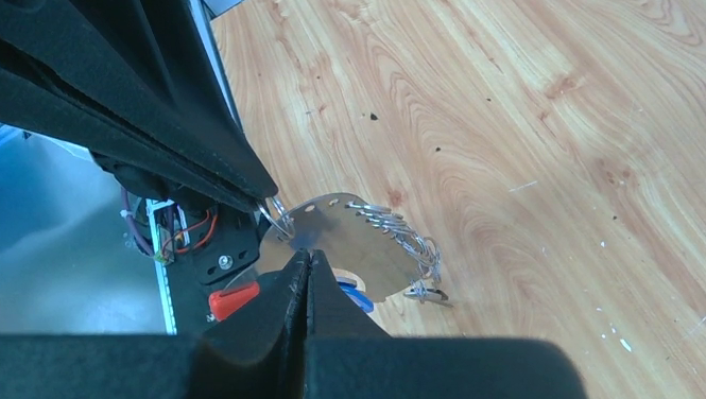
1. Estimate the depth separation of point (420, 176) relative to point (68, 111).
0.298 metres
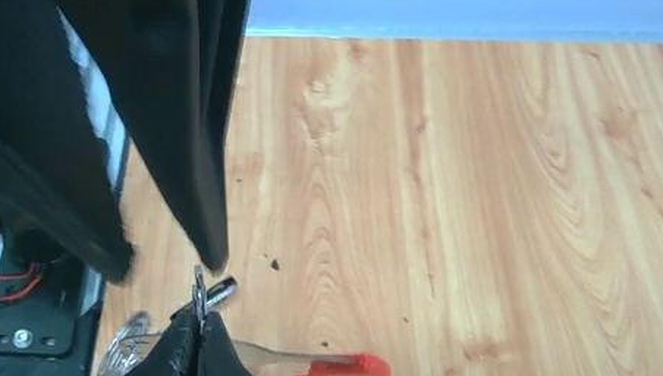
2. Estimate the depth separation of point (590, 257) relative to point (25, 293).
0.085 metres
